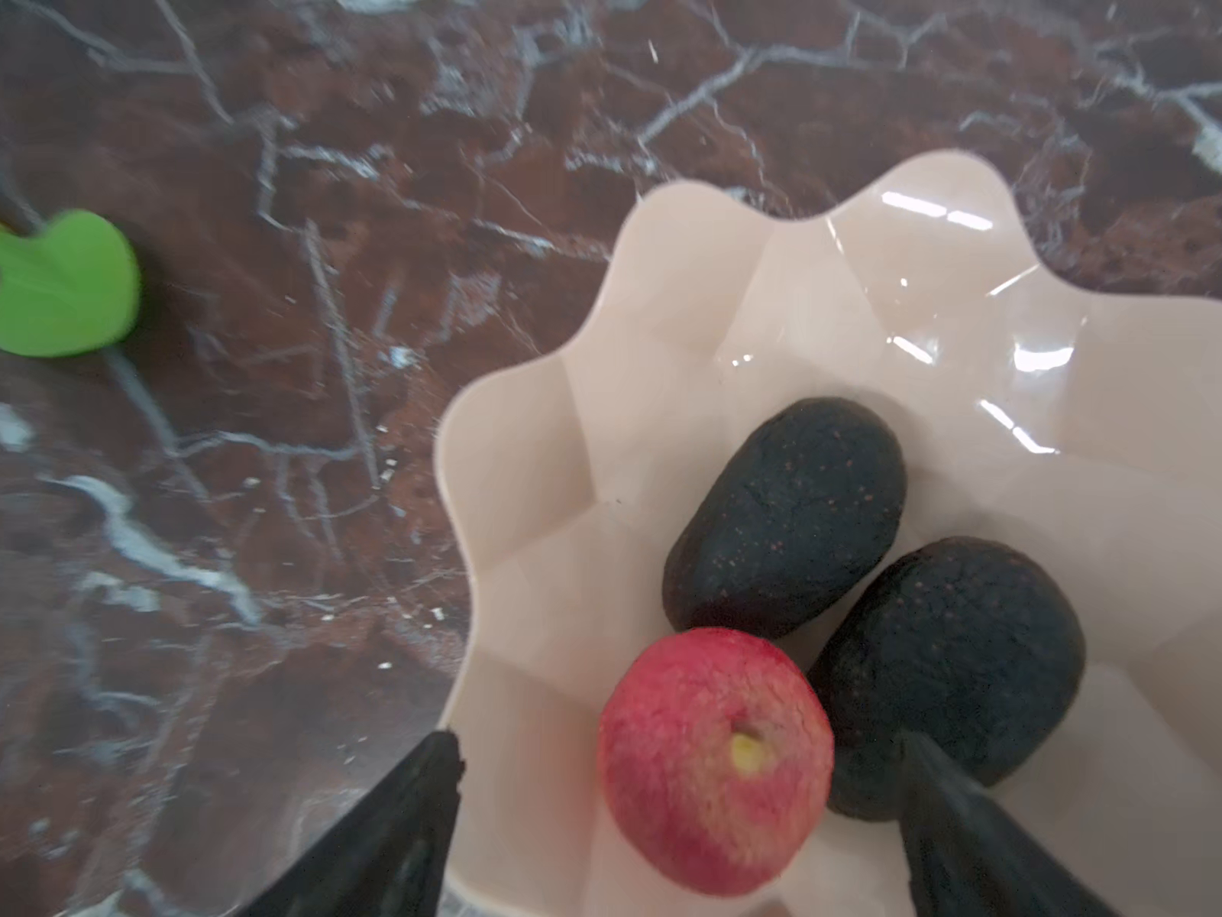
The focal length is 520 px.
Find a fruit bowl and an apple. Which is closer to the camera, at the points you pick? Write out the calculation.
Fruit bowl: at (946, 318), depth ~ 18.6 cm
Apple: at (713, 759), depth ~ 11.5 cm
Compare the depths: 11.5 < 18.6
Closer to the camera: apple
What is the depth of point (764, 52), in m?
0.275
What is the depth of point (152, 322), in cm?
24.6
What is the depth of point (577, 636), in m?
0.167
